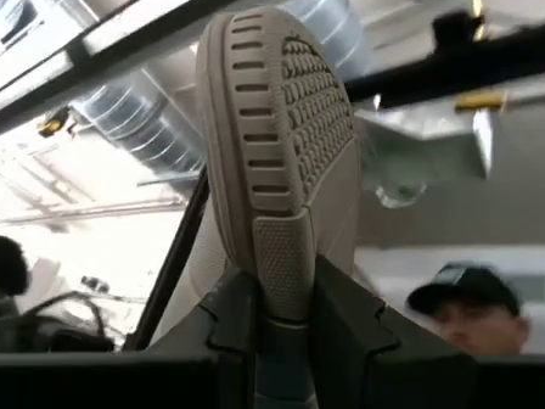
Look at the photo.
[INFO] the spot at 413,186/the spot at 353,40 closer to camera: spot at 353,40
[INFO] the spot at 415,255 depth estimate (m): 3.76
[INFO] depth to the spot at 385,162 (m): 2.19
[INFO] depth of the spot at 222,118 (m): 0.08
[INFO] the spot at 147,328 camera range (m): 0.62
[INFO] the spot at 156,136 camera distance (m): 2.78
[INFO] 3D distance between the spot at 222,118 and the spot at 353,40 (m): 1.65
